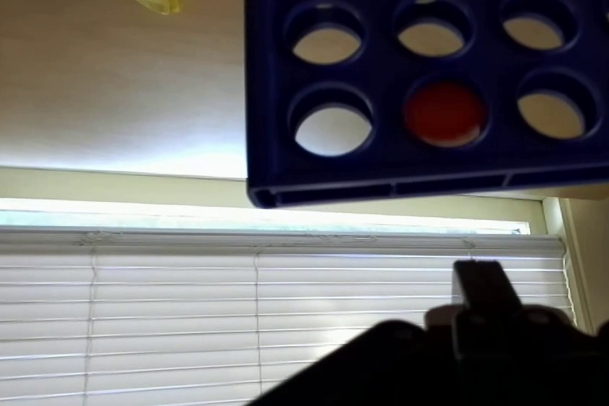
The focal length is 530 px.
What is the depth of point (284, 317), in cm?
71.3
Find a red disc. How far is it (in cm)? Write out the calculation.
Position in the image: (446, 113)
Edges: (402, 114), (486, 114)
Size in pixels = 486 - 402 = 84 px
Real size ≈ 2.5 cm
Distance = focal length · real size / size in pixels = 530 · 2.5 / 84 = 15.8 cm
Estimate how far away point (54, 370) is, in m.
0.607
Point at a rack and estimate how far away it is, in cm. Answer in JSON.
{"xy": [382, 161], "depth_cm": 15.3}
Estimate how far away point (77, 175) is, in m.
0.693
